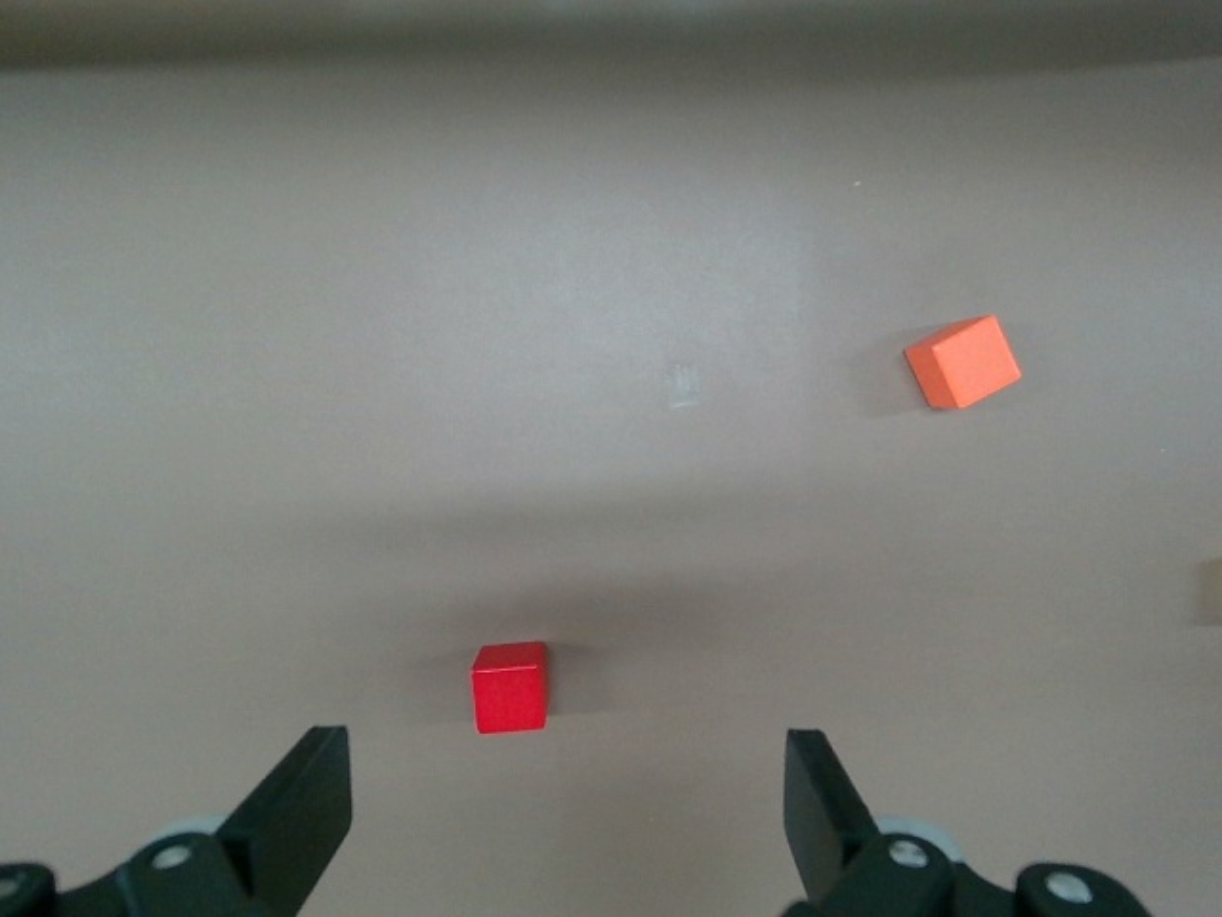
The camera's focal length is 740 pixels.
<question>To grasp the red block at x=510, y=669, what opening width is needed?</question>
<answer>The real width of the red block at x=510, y=669 is roughly 52 mm.</answer>
